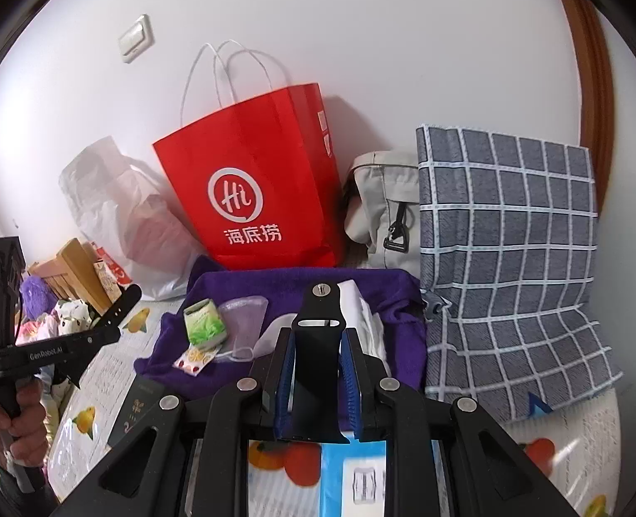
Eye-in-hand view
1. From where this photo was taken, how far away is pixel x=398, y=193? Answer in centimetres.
About 28.9 centimetres from the camera.
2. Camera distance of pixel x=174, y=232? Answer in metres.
Its depth is about 0.401 metres.
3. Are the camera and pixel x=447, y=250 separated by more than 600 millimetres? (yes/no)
No.
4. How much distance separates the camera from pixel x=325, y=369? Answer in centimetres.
It's 11.0 centimetres away.
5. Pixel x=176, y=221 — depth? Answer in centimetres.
About 42.1 centimetres.
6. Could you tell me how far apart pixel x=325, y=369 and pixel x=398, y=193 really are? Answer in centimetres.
roughly 23.9 centimetres
